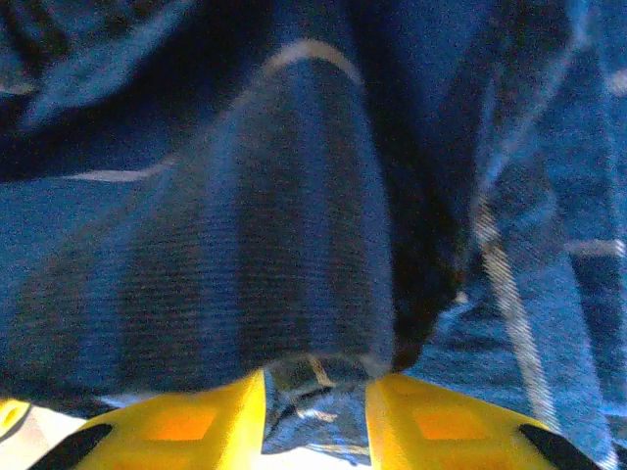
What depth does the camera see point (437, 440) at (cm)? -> roughly 6.1 centimeters
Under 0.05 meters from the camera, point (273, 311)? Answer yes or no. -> no
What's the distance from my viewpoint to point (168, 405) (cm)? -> roughly 7.1 centimeters
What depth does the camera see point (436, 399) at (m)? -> roughly 0.073 meters
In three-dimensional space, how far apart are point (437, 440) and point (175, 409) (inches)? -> roughly 1.8 inches
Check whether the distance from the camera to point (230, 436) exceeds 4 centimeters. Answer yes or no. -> yes
